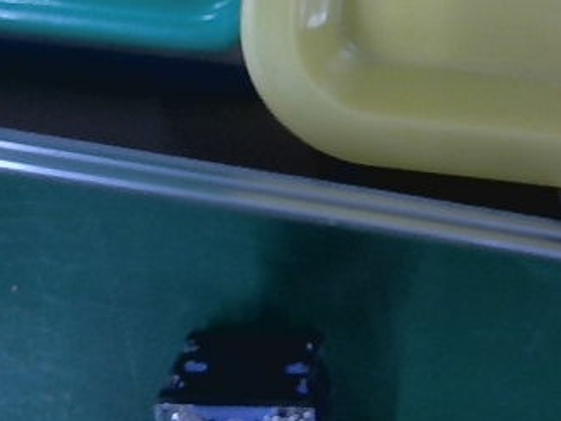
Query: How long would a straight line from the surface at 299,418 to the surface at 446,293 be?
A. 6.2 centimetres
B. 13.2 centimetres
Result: A.
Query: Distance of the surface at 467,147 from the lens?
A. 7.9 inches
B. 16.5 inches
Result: A.
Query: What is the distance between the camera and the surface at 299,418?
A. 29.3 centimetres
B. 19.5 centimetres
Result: B.
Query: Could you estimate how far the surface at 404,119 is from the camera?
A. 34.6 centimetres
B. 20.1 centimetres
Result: B.
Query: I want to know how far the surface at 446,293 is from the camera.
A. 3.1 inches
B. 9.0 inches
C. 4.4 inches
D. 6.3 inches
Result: B.
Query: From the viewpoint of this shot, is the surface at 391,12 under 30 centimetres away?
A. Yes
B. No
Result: A.
